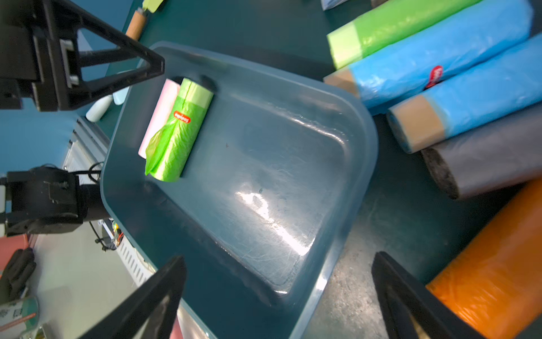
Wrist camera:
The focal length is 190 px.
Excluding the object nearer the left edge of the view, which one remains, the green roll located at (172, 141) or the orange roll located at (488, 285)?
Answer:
the orange roll
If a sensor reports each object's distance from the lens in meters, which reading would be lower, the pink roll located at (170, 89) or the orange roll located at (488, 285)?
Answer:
the orange roll
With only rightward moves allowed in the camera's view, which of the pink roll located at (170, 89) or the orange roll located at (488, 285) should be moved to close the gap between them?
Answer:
the pink roll
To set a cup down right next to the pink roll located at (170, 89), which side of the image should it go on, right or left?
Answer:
left
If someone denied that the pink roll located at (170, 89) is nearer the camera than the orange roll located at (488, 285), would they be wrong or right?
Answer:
right
